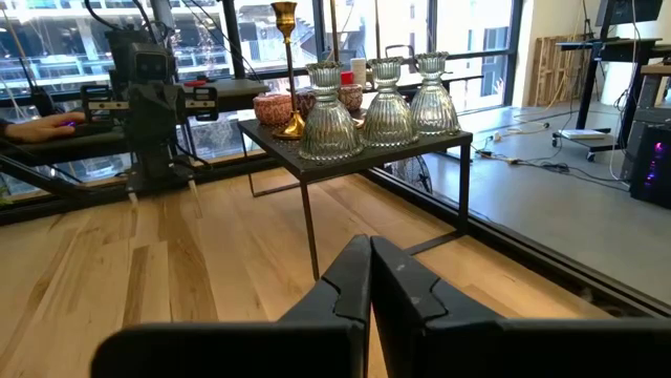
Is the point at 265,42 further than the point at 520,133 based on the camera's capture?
No

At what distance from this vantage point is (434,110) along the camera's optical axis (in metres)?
0.403

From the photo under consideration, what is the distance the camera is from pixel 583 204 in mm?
2260

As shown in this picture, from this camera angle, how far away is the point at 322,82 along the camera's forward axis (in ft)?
1.097

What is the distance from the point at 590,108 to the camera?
12.330ft

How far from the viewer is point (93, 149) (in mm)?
922

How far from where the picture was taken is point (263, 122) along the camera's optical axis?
1.777 ft

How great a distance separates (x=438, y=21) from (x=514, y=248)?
4.355m

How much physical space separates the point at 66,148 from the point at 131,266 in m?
0.688

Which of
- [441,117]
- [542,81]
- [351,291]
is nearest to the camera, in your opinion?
[351,291]

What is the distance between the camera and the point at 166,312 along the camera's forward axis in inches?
13.86

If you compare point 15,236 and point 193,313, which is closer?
point 193,313

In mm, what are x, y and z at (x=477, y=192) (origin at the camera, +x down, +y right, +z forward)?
(13, 1016, 2576)

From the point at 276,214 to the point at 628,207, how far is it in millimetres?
2547

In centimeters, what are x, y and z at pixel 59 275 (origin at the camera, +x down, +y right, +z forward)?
(10.7, -36.0, 42.6)

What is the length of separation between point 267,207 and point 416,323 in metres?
0.534

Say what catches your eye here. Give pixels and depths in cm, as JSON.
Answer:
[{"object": "rack", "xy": [356, 153], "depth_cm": 35.4}]

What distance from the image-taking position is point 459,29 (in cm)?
423.1
